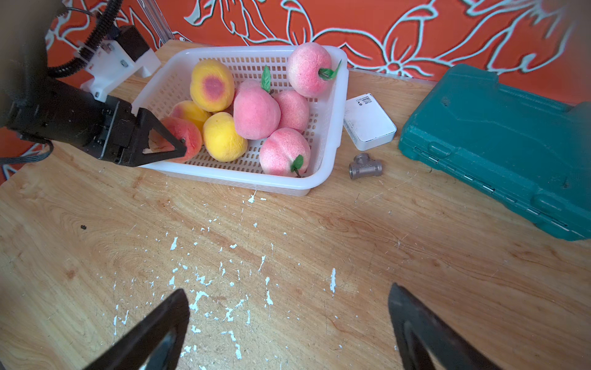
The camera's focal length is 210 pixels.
- Should the operator aim the camera further right or left to frame the white basket @ 165,90 in the middle?
= left
- Within the frame, could more equal-width items be lined up side by side to the right of the white basket @ 165,90 than to its left?
= yes
